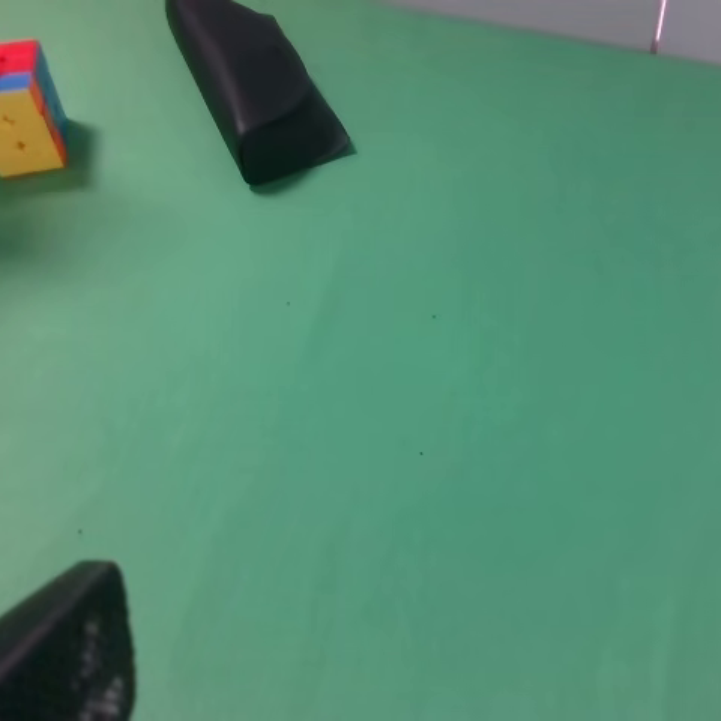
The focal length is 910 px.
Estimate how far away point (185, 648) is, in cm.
36.5
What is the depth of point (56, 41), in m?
0.65
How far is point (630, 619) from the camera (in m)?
0.37
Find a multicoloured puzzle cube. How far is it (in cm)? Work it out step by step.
Pixel: (12, 116)
Endpoints: (14, 42), (14, 174)
Apparent span = 174 - 42 = 132 px
Actual span: about 8.1 cm
Depth = focal length * actual span / apparent span = 910 * 8.1 / 132 = 55.8 cm
